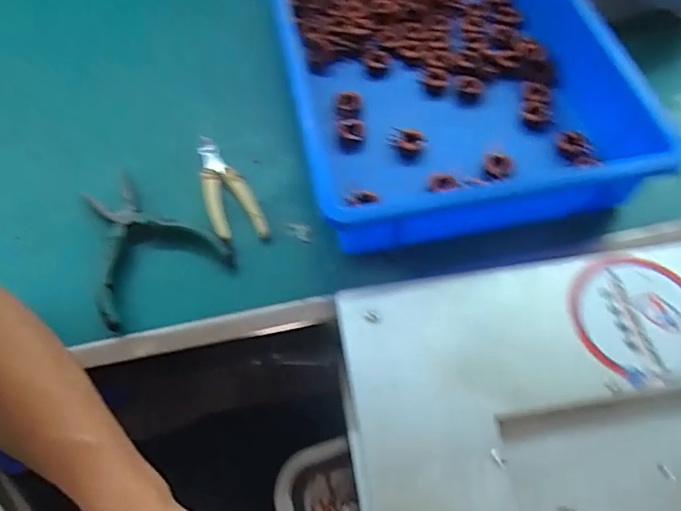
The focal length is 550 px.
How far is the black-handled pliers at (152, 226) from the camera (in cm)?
46.7
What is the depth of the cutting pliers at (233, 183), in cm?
49.8
